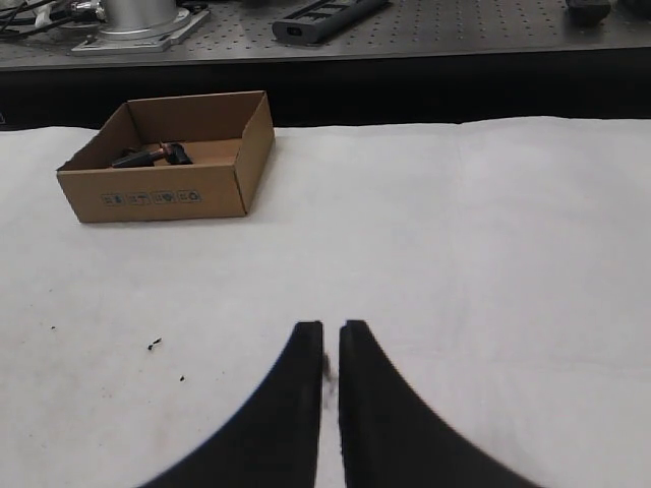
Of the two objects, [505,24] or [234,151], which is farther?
[505,24]

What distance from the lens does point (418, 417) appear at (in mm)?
82

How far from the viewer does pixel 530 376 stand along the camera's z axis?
271mm

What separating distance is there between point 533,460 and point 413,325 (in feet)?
0.317

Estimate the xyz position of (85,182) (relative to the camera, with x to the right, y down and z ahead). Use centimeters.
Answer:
(-19.7, -3.2, 40.3)

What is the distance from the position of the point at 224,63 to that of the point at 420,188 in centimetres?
27.0

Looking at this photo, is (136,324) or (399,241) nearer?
(136,324)

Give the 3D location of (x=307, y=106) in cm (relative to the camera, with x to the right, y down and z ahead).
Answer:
(-2.7, -13.1, 56.3)

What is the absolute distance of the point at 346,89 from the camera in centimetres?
54.4

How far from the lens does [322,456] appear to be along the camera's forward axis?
0.807ft

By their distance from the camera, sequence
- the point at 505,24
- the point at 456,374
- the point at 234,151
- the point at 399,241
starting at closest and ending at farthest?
the point at 456,374
the point at 399,241
the point at 234,151
the point at 505,24

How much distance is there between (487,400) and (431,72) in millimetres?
355

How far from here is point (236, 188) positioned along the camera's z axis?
395mm

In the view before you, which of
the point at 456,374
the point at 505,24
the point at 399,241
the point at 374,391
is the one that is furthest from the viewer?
the point at 505,24

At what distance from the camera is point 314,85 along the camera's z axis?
54.7cm

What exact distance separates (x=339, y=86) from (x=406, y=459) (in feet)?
1.659

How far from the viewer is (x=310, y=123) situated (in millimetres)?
574

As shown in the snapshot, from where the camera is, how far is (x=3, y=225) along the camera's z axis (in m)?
0.438

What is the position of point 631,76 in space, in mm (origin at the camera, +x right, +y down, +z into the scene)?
(294, -143, 494)

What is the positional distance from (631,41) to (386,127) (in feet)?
0.833

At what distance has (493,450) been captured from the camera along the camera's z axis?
0.787ft

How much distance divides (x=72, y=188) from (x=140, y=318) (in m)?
0.144

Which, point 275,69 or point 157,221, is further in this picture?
point 275,69
